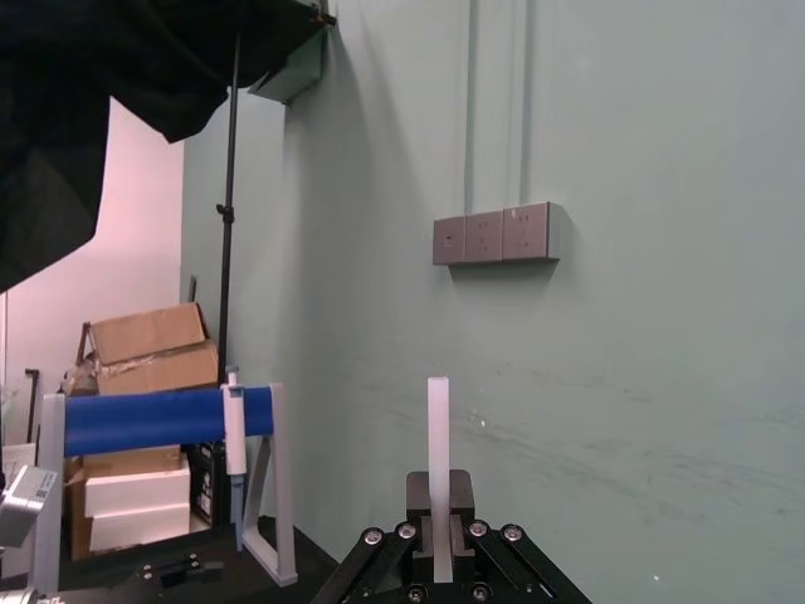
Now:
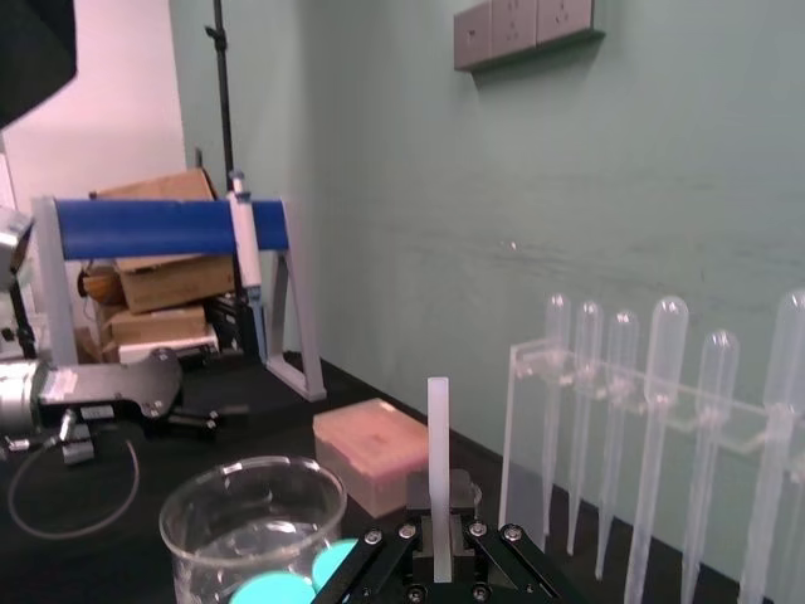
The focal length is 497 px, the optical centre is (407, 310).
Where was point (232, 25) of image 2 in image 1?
[238, 181]
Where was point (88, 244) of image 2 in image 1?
[88, 440]
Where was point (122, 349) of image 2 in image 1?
[90, 481]
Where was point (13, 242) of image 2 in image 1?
[40, 506]
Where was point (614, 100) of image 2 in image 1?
[568, 313]
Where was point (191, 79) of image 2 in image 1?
[195, 217]
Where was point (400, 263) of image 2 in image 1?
[378, 422]
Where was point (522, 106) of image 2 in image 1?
[491, 303]
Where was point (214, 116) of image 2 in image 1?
[212, 252]
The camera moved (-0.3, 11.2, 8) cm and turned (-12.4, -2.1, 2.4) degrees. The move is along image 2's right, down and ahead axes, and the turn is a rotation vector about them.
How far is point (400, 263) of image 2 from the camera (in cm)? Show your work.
In image 1: (378, 422)
Lens distortion: small
With the camera's turn undone = (378, 422) rotated by (12.4, 2.1, -2.4) degrees = (399, 313)
Parallax in y = 313 - 263 = 50 px
Pixels from centre = 313 - 310 = 3 px
Depth = (focal length * move down - pixels from centre * move ahead) / parallax = (497 * 11.2 - 3 * 8) / 50 = (5566.4 - 24) / 50 = 5542.4 / 50 = 110.8 cm
